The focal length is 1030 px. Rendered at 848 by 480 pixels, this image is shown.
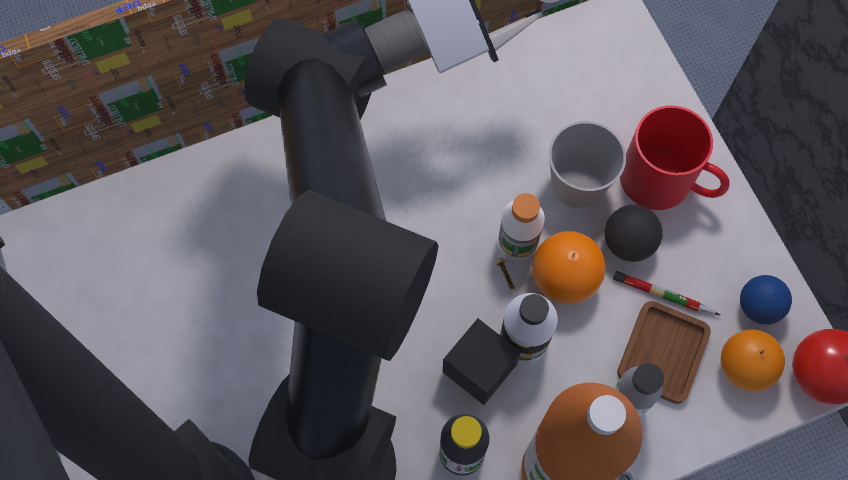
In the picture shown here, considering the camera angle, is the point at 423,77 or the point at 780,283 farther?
the point at 423,77

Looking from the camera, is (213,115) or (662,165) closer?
(662,165)

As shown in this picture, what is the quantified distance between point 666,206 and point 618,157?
0.312 feet

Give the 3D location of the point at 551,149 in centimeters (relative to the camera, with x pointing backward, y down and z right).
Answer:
(-118.4, -10.4, 14.7)

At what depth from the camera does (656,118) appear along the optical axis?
1202 millimetres

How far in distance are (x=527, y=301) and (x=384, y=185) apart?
0.899ft

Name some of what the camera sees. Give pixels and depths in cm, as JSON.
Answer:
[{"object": "bottle", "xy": [584, 436], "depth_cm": 87.0}]

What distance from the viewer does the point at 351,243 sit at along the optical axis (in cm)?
75.3

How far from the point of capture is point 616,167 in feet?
3.941

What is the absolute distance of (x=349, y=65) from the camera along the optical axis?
1.039m

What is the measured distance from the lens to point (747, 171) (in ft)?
6.352

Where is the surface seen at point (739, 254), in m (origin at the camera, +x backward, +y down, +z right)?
(-1.225, 0.017, 0.376)

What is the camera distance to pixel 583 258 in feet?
3.750

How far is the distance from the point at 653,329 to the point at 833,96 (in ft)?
2.038

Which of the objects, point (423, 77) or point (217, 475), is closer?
point (217, 475)

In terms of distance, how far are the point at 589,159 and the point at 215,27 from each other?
1.568 feet

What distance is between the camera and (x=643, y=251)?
3.851ft

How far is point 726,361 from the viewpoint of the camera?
1135 millimetres
